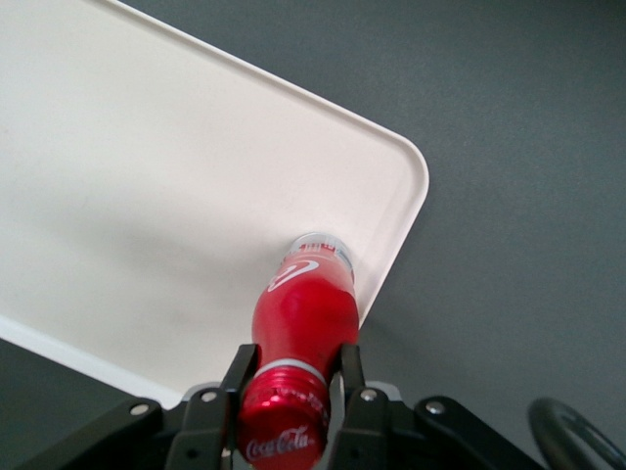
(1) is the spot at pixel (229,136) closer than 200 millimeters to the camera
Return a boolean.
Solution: False
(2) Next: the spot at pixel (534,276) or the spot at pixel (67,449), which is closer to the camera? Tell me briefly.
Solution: Closer: the spot at pixel (67,449)
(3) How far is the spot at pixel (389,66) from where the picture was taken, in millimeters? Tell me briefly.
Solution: Somewhere near 269 millimeters.
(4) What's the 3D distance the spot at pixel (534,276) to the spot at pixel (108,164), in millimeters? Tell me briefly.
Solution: 335 millimeters
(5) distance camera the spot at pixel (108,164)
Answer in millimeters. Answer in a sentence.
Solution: The camera is 278 millimeters from the spot at pixel (108,164).
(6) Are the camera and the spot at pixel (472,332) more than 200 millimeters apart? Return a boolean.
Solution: True
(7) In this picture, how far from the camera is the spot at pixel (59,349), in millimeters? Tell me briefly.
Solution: Maybe 299 millimeters.
